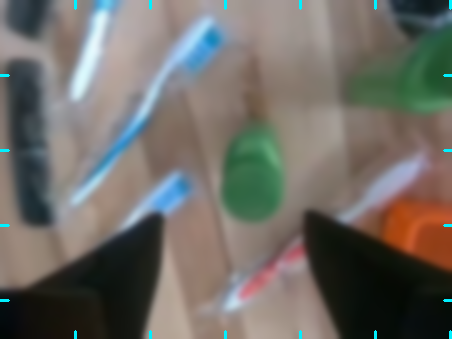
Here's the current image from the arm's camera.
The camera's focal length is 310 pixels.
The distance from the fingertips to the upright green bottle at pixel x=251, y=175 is 2 cm.
